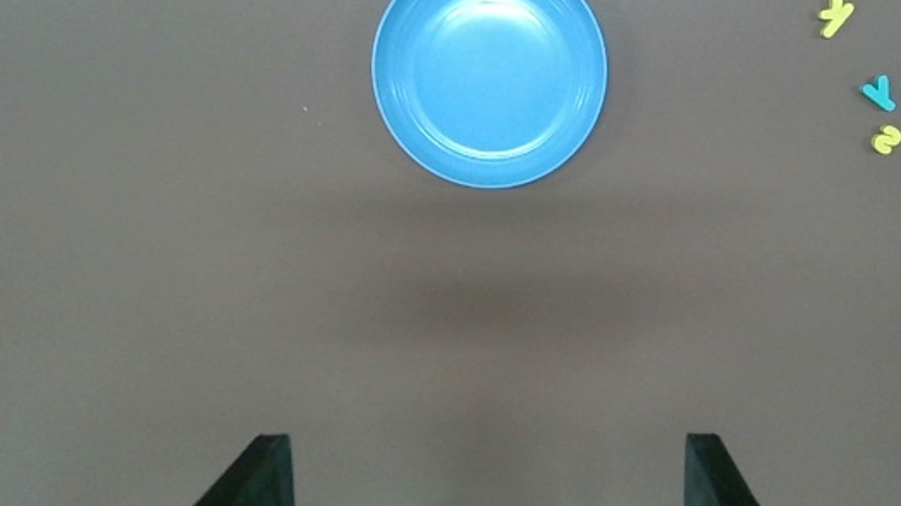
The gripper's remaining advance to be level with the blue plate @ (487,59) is 42.3 centimeters.
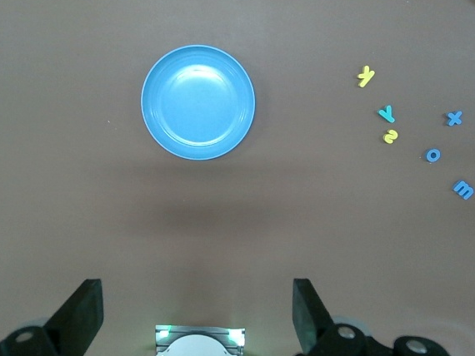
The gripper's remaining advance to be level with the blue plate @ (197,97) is 42.3 centimeters.
